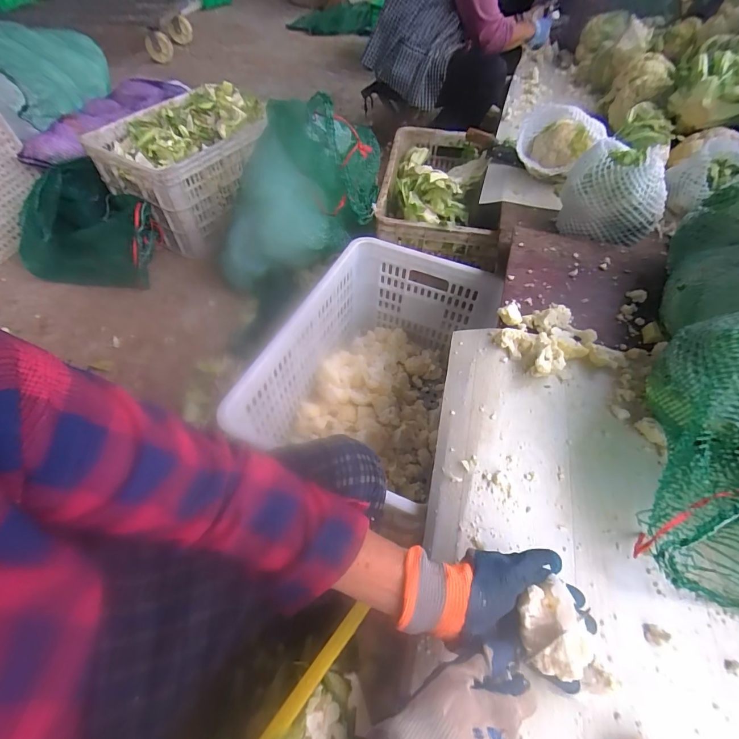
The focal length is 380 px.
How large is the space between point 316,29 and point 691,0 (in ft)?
5.31

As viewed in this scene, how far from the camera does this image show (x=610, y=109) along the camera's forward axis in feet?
3.75

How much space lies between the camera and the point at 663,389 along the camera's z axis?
1.535 feet

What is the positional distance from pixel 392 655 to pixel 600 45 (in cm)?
176.7

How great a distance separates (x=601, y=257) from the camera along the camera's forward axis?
0.76 meters

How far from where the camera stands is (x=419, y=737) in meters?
0.25

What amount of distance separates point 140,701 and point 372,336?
2.890 feet

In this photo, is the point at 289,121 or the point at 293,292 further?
the point at 293,292

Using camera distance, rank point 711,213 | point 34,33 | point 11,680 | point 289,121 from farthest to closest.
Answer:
point 34,33
point 289,121
point 711,213
point 11,680

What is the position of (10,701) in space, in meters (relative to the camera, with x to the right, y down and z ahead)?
(-0.188, 0.174, 0.199)

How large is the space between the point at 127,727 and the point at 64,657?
0.13m

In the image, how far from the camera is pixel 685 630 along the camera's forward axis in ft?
1.26

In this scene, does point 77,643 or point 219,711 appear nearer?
point 77,643

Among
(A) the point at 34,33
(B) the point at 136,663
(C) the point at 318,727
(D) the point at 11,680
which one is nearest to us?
(D) the point at 11,680

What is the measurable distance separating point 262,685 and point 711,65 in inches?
61.20

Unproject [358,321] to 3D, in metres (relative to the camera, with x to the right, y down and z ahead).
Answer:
(-0.033, -0.142, 1.116)

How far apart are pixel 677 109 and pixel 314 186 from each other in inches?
35.53

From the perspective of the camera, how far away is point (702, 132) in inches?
35.89

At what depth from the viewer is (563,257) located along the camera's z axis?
76.0 cm

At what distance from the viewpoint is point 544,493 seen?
47.2 cm

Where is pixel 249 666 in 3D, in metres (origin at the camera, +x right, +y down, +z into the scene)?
(-0.211, 0.522, 0.665)

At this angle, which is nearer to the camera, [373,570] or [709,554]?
[373,570]

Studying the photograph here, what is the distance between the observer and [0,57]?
1.07m
